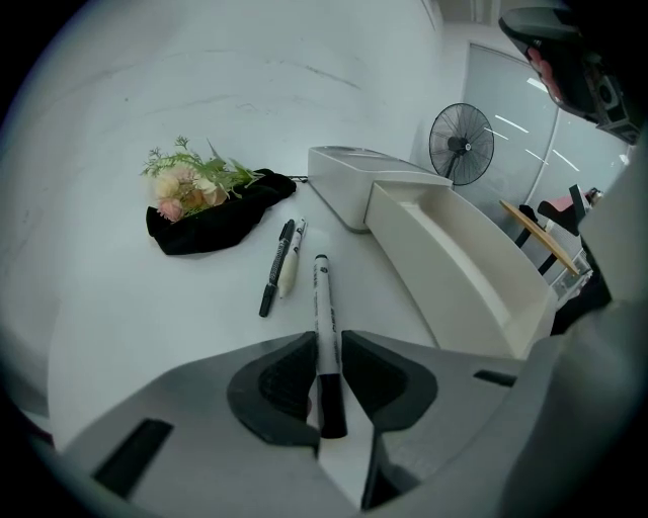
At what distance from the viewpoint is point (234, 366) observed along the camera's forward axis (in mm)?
51

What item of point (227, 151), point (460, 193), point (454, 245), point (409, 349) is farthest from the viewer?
point (460, 193)

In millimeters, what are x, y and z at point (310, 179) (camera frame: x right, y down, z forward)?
(-37, -188, 342)

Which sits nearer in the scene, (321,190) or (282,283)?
(282,283)

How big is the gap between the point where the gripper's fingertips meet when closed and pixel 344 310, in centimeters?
2.2

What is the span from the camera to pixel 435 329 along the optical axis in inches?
4.24

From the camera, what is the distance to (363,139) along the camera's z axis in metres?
0.58

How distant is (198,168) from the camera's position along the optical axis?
17.9 cm

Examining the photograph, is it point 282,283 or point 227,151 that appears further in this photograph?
point 227,151

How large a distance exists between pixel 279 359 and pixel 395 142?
1.21m

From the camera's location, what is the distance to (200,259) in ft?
0.51

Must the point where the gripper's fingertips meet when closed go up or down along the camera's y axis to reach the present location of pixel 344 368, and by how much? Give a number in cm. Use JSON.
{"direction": "down", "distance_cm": 2.4}

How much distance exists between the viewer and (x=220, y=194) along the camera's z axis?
20.0cm

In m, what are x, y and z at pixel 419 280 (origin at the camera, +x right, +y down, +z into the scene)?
(0.084, 0.021, 0.124)

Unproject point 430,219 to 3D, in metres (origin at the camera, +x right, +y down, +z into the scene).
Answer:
(0.187, -0.069, 0.237)

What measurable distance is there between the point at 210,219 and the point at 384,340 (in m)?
0.22

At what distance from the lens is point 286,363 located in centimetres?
6.3

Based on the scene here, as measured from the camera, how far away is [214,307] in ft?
0.38

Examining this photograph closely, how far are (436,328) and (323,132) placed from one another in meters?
0.57

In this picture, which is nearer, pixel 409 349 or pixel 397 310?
pixel 409 349

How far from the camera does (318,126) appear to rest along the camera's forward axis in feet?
1.28

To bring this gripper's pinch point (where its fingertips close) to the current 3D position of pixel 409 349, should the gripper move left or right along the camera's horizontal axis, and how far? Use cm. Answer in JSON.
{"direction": "right", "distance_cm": 3.3}

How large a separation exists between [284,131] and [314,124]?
114mm

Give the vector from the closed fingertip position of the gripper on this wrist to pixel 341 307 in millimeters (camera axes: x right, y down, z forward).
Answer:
(6, -10, 21)

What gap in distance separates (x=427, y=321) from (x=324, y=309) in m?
0.09

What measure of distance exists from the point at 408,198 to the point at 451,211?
78mm

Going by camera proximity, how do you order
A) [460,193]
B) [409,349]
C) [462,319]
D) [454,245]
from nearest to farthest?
[409,349] → [462,319] → [454,245] → [460,193]
